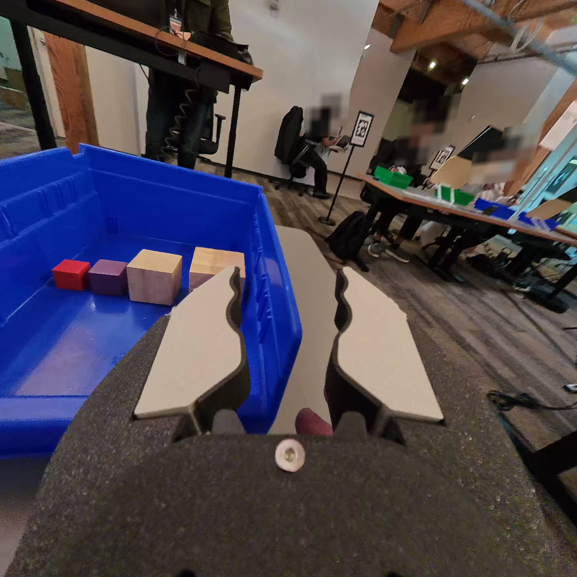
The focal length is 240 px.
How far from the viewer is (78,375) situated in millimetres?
172

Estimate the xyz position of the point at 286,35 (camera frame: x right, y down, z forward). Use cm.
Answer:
(-2.2, -341.5, 326.9)

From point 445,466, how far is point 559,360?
2716 mm

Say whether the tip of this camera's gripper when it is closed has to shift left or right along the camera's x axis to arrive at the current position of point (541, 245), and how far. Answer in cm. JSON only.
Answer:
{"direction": "right", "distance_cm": 252.5}

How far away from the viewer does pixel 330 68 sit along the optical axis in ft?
11.760

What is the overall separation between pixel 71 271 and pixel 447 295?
8.699ft

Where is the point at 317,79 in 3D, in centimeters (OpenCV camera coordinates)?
(43.9, -312.5, 362.5)

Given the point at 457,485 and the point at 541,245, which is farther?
the point at 541,245

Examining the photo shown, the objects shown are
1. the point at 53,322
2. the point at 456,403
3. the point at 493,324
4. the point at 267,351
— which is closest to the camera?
the point at 456,403

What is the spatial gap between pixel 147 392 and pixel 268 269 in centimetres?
13.7

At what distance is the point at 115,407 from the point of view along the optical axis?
0.199 ft

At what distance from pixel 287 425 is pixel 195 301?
0.443ft

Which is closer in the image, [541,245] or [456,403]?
[456,403]

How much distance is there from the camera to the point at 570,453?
2.998ft

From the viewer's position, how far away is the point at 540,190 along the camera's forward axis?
16.269 feet

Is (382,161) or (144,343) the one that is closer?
(144,343)

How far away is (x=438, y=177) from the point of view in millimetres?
1972

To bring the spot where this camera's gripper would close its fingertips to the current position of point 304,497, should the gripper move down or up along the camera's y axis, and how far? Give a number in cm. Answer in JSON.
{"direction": "down", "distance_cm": 4.8}

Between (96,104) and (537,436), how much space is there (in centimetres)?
486.1

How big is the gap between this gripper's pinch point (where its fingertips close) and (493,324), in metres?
2.556

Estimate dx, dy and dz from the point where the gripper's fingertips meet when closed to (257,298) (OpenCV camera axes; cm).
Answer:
(-2.7, 1.9, 6.5)

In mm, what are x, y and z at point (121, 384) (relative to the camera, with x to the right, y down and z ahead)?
(-46, 26, 66)

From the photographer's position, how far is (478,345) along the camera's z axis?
66.91 inches

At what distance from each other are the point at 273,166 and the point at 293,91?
3.503ft

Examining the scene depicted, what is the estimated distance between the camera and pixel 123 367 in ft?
0.231

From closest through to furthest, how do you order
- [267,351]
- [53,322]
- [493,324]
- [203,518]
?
[203,518], [267,351], [53,322], [493,324]

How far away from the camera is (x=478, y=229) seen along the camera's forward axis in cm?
210.2
